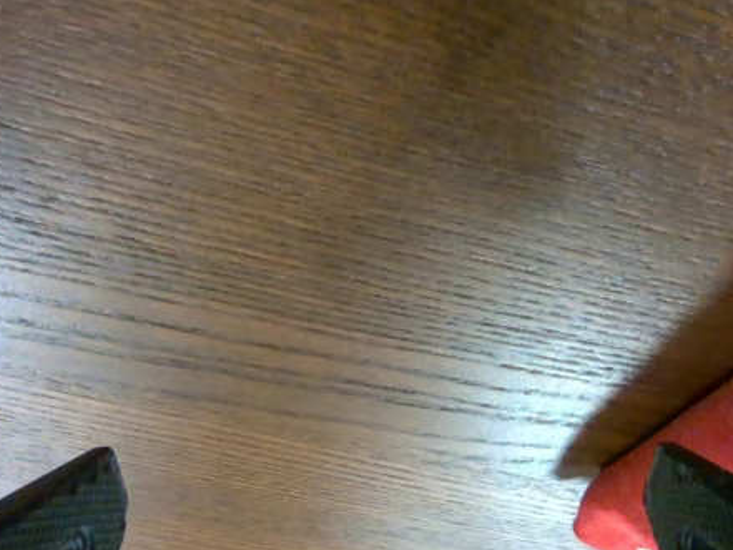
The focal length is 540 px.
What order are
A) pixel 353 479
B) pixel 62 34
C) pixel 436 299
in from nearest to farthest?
pixel 62 34 < pixel 436 299 < pixel 353 479

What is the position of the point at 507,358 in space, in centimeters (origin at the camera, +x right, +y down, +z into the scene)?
(3.5, 2.0, 13.1)

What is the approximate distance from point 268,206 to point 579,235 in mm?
66

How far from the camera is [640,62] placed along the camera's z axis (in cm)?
9.6

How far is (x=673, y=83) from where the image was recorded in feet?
0.322

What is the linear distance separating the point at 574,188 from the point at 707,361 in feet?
0.201

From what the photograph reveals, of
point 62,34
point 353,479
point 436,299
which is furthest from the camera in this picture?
point 353,479

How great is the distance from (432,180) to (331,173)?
20mm

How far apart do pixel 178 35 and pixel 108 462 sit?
7.5 cm

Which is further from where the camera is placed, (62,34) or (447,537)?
(447,537)

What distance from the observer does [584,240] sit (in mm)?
114

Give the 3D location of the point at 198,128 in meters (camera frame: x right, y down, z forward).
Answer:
(-0.032, -0.028, 0.105)

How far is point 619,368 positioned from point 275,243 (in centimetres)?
8.9

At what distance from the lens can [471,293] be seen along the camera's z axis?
0.122m

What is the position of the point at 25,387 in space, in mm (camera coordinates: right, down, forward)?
(-87, 29, 140)

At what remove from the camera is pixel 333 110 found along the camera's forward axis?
0.103 meters

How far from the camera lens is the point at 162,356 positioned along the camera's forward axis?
13.4 cm

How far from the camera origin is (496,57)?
0.097m

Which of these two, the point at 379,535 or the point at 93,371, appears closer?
the point at 93,371

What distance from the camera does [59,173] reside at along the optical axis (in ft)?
0.365

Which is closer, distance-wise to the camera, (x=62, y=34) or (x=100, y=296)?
(x=62, y=34)

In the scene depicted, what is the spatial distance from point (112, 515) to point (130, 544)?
0.320ft

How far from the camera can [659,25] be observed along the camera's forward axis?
3.67 inches
